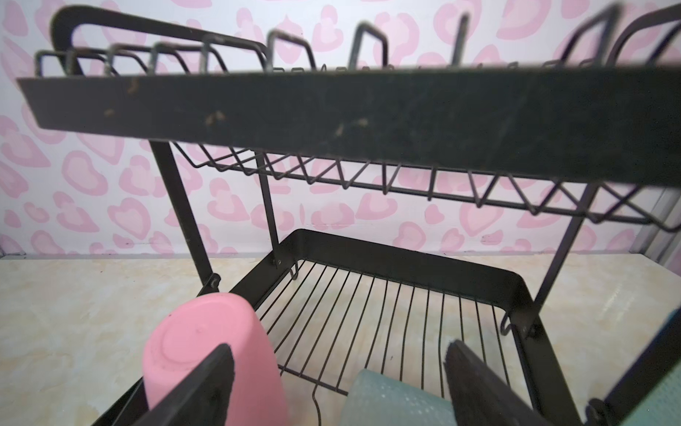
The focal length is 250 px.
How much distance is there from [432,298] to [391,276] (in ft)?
0.20

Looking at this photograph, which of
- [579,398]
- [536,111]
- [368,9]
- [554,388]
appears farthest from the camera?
[368,9]

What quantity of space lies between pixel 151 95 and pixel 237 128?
0.099 feet

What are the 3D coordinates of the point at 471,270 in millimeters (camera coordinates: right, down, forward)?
(152, 62, 287)

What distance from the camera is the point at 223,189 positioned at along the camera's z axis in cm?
41.2

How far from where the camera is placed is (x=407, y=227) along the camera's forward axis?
17.18 inches

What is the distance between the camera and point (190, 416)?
0.220 feet

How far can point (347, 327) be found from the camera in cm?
28.7

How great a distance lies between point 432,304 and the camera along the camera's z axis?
1.045ft

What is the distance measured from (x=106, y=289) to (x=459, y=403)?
47.3 cm

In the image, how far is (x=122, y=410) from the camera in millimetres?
159

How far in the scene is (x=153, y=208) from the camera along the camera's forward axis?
425 millimetres

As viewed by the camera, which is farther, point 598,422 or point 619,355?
point 619,355

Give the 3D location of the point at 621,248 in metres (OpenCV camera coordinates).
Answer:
(0.502, 0.059, 0.445)

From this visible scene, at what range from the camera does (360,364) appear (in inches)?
9.87

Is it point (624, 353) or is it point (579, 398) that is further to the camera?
point (624, 353)

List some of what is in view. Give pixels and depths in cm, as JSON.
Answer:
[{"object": "frosted blue cup", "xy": [394, 407], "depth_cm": 13.3}]

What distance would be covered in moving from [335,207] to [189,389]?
1.183ft
